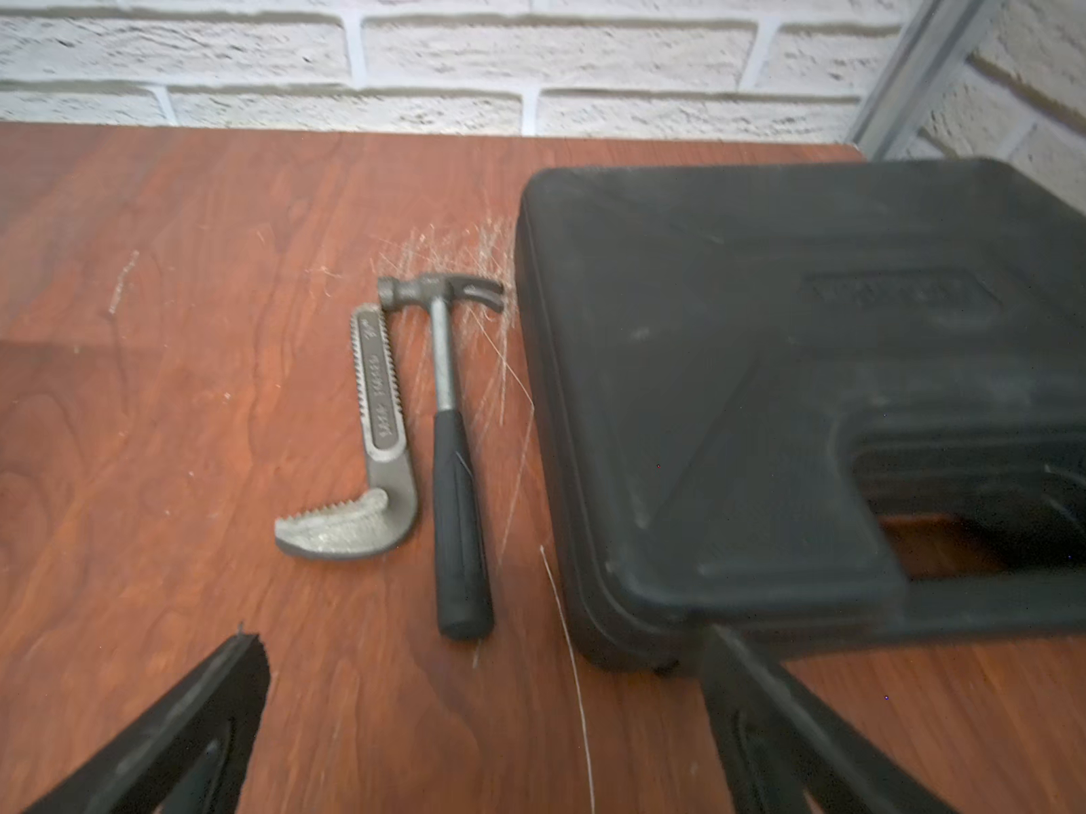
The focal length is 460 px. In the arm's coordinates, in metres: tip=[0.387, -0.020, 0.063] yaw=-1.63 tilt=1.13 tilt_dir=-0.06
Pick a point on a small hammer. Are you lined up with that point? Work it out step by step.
Small hammer: at (465, 614)
Where the gripper would land, going straight down: (488, 699)
Offset right in the image ≈ -0.007 m
Offset up in the image ≈ 0.020 m
Image right, in the arm's axes = (cos(yaw), sin(yaw)) = (cos(-1.63), sin(-1.63)) = (-0.059, -0.998)
Image up, in the arm's axes = (-sin(yaw), cos(yaw)) = (0.998, -0.059)
Move = offset right · image right + offset up · image up = -0.007 · (-0.059, -0.998) + 0.020 · (0.998, -0.059) = (0.020, 0.006) m
New position = tip + move = (0.387, -0.020) + (0.020, 0.006) = (0.407, -0.014) m
Length of the move = √(0.020² + 0.006²) = 0.021 m
Lined up (within 0.02 m)? 0.021 ≥ 0.02, so no
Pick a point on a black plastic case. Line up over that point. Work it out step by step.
Black plastic case: at (822, 346)
Where the gripper would land, going straight down: (488, 699)
Offset right in the image ≈ 0.104 m
Offset up in the image ≈ 0.082 m
Image right, in the arm's axes = (cos(yaw), sin(yaw)) = (cos(-1.63), sin(-1.63)) = (-0.059, -0.998)
Image up, in the arm's axes = (-sin(yaw), cos(yaw)) = (0.998, -0.059)
Move = offset right · image right + offset up · image up = 0.104 · (-0.059, -0.998) + 0.082 · (0.998, -0.059) = (0.076, -0.109) m
New position = tip + move = (0.387, -0.020) + (0.076, -0.109) = (0.463, -0.129) m
Length of the move = √(0.076² + (-0.109)²) = 0.133 m
Lined up before the move (within 0.02 m)? 0.133 ≥ 0.02, so no
